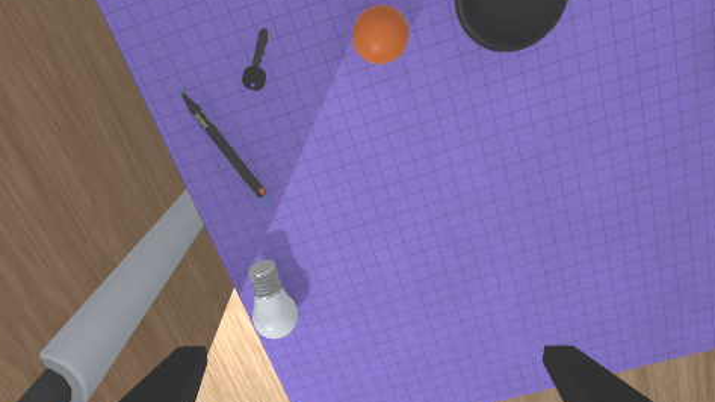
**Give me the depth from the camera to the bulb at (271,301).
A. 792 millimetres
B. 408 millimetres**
B

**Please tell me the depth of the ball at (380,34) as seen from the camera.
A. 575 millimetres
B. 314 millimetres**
B

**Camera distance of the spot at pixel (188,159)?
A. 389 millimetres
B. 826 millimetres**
A

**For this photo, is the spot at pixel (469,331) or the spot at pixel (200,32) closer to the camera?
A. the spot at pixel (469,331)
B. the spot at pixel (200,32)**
B

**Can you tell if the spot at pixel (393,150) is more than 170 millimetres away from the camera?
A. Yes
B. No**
A

